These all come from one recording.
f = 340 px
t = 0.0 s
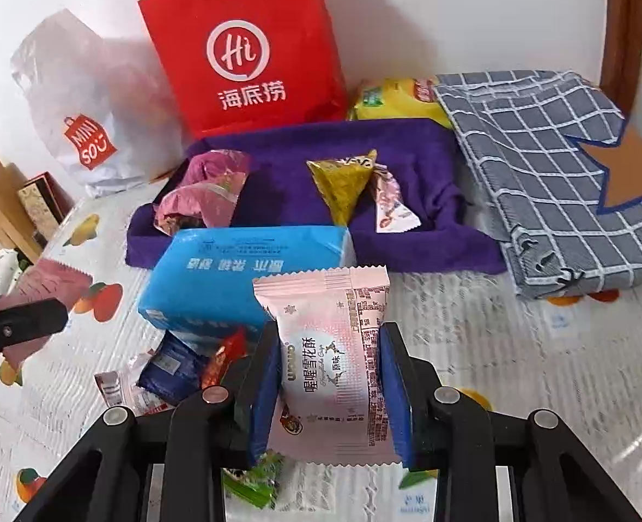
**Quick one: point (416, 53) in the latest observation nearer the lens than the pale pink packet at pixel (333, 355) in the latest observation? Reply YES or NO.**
NO

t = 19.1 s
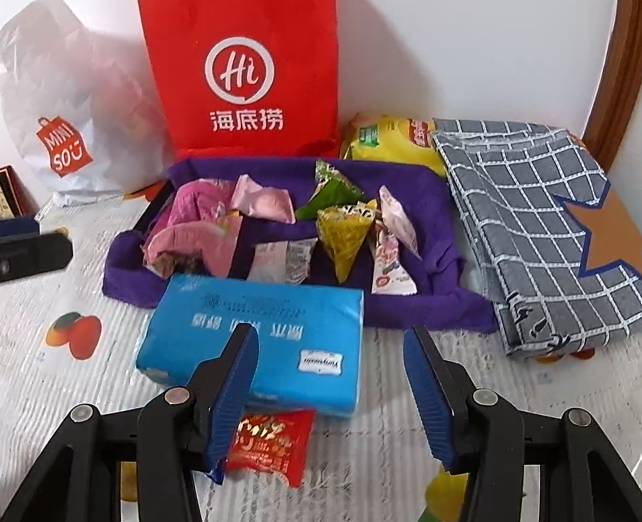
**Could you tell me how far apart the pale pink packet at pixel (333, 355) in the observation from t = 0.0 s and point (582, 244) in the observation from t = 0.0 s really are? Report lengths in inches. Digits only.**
9

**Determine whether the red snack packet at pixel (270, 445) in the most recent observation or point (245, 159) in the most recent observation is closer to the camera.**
red snack packet at pixel (270, 445) in the most recent observation

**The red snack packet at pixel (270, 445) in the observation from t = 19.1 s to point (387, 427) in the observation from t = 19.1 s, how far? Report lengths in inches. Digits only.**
3

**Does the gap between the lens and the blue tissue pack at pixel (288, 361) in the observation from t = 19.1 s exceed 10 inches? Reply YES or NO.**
NO

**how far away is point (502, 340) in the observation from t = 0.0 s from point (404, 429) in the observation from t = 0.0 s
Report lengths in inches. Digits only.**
7

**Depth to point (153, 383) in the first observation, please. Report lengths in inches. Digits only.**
9

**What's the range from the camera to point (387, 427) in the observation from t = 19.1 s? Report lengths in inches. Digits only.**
9

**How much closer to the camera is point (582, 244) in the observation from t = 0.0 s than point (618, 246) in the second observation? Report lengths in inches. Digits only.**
3

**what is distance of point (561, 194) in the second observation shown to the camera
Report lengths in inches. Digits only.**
14

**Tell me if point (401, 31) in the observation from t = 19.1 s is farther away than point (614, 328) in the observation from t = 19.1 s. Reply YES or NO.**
YES

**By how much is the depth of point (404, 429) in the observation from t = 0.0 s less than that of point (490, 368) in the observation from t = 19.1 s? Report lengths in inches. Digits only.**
7

